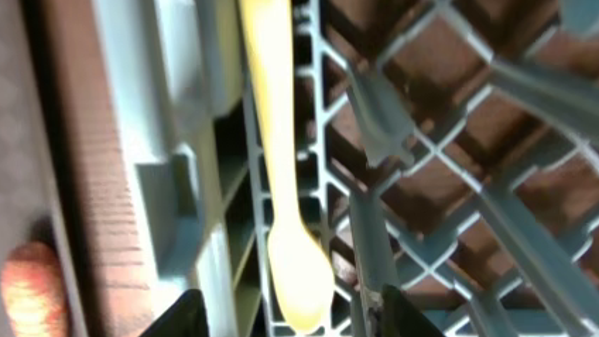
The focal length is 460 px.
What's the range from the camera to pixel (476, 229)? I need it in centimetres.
~21.5 centimetres.
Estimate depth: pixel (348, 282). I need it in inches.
~8.6 inches.
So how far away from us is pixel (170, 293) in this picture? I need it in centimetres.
~11.4 centimetres.
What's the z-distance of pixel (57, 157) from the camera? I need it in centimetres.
~21.1 centimetres.
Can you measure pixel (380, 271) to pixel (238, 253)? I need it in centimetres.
~5.3 centimetres.
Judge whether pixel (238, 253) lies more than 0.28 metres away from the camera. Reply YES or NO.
NO.
